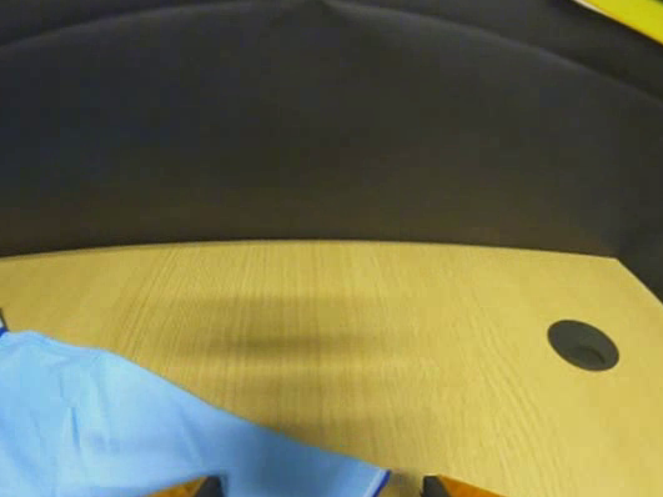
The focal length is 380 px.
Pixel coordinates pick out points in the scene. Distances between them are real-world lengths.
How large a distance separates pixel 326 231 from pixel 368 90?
15.1cm

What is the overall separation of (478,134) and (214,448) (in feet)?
0.916

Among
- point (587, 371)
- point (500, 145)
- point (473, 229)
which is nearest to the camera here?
point (587, 371)

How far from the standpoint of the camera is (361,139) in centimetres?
25.6

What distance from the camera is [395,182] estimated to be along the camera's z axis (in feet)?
0.951

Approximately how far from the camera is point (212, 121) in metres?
0.233

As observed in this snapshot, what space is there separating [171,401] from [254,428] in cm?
4.7

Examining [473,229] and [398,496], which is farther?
[473,229]

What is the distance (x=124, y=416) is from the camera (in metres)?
0.152

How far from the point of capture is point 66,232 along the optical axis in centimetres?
29.0

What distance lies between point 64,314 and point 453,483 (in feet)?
0.917

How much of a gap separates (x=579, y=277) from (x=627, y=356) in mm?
110

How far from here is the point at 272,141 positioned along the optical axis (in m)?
0.253

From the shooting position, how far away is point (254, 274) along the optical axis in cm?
26.9

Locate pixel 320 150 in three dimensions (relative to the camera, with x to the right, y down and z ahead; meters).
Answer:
(-0.007, -0.082, 0.262)

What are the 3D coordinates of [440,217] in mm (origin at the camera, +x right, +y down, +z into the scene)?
(93, -34, 319)

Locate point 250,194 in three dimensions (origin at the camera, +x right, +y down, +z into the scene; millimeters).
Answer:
(-62, -51, 290)

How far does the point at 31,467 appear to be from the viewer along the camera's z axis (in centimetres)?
11.0

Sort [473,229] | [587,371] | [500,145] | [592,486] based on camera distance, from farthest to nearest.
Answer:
[473,229] → [500,145] → [587,371] → [592,486]

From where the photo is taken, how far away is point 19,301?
23.8 cm

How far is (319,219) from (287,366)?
0.160m

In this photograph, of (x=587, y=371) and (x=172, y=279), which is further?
(x=172, y=279)

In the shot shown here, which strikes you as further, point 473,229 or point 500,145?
point 473,229
